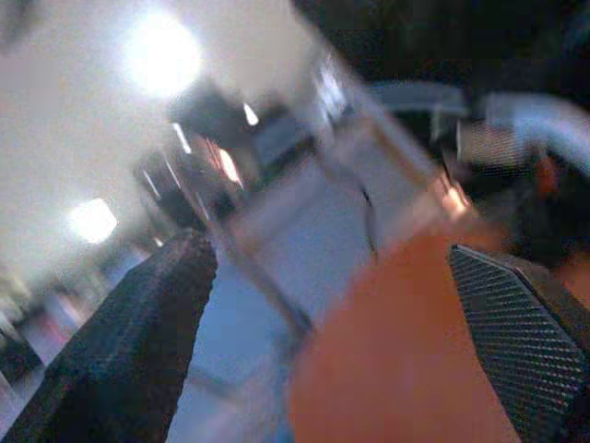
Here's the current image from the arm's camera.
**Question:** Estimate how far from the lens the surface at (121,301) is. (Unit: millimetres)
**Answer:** 69 millimetres.

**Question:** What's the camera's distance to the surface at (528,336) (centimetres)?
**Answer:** 7.1 centimetres.

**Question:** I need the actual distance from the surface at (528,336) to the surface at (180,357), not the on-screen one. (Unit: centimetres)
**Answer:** 6.8 centimetres.

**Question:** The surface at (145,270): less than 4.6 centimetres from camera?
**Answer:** No.

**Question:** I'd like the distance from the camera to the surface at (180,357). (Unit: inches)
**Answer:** 2.9 inches.

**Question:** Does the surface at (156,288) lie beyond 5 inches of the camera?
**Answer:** No.

